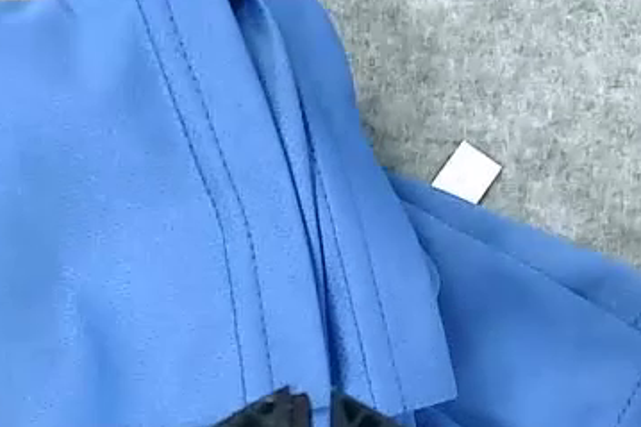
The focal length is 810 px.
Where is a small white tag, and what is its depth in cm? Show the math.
Location: (468, 172)
Endpoints: (446, 161), (490, 190)
Apparent size = √((490 − 446)² + (190 − 161)²) = 53 px
True size ≈ 1.5 cm
Distance = focal length × true size ÷ apparent size = 810 × 1.5 ÷ 53 = 22.9 cm
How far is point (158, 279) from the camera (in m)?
0.190
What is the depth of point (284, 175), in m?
0.187
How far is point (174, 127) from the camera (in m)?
0.187
